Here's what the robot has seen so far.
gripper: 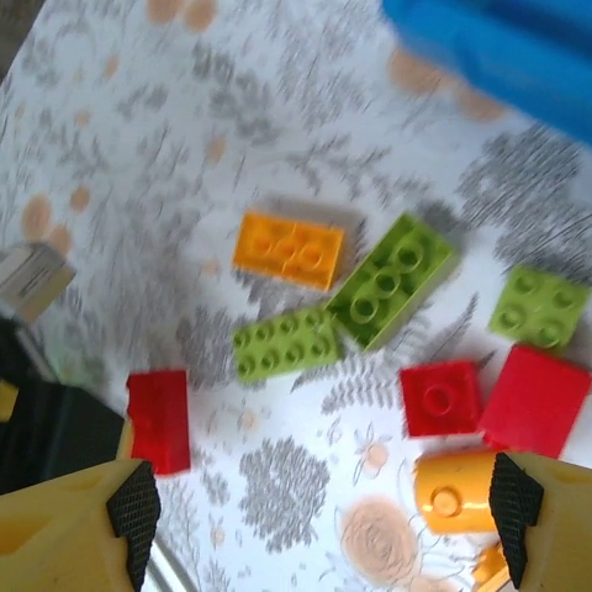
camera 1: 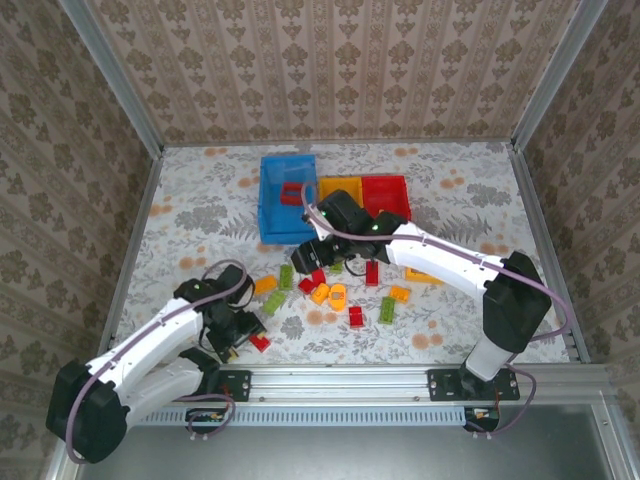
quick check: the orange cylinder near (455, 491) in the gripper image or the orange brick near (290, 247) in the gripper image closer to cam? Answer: the orange cylinder
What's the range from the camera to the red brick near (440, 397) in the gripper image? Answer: 212 mm
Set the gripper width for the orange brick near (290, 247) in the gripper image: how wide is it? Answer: 33 mm
